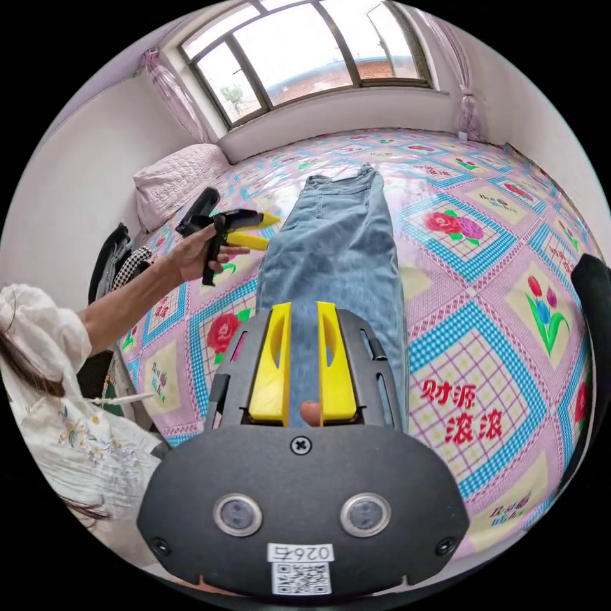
Could you estimate how far point (178, 261) is from the camera? Use a full sentence.
Point (178, 261) lies at roughly 24.9 centimeters from the camera.
Could you estimate how far point (419, 380) is from the camera? Use a full sentence.
Point (419, 380) lies at roughly 17.5 centimeters from the camera.
Could you estimate how far point (195, 261) is from the camera? Use a full sentence.
Point (195, 261) lies at roughly 26.8 centimeters from the camera.
Could you estimate how far point (444, 307) is from the camera? Use a full sentence.
Point (444, 307) lies at roughly 20.5 centimeters from the camera.
Could you estimate how far point (191, 346) is from the camera? Use a full sentence.
Point (191, 346) lies at roughly 31.8 centimeters from the camera.
Could you estimate how far point (426, 435) is from the camera? Use a full sentence.
Point (426, 435) lies at roughly 14.1 centimeters from the camera.
From this vantage point, how far off is point (251, 329)? Use a full sentence.
The distance from the camera to point (251, 329) is 9.4 centimeters.
I'd like to know the distance between point (444, 307) and point (195, 261). Use a full sentence.
Measured point to point, point (444, 307) and point (195, 261) are 39.9 centimeters apart.
